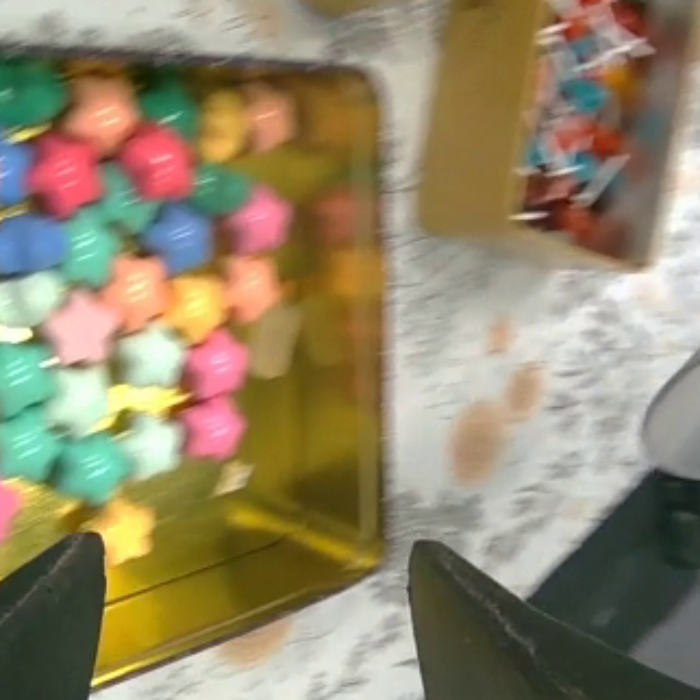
from the fingertips, is the square gold tin at (268, 531) under 40 centimetres away
Return a boolean.
=> True
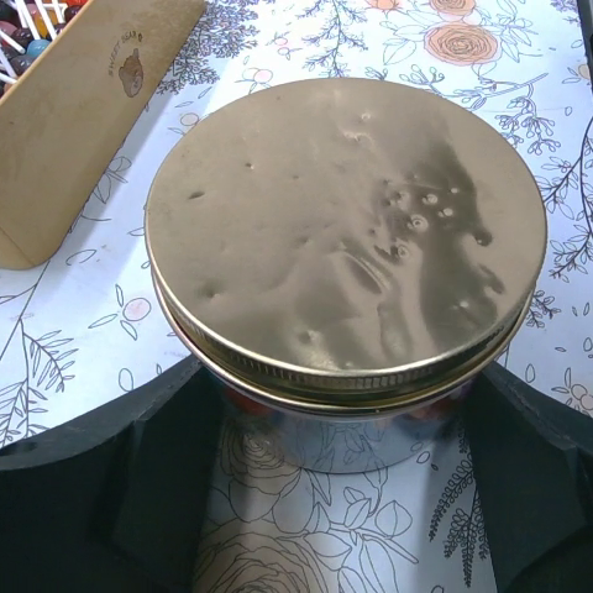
from the fingertips, is the gold-lidded jar at (346, 227) under 12 centimetres away
Return a boolean.
=> True
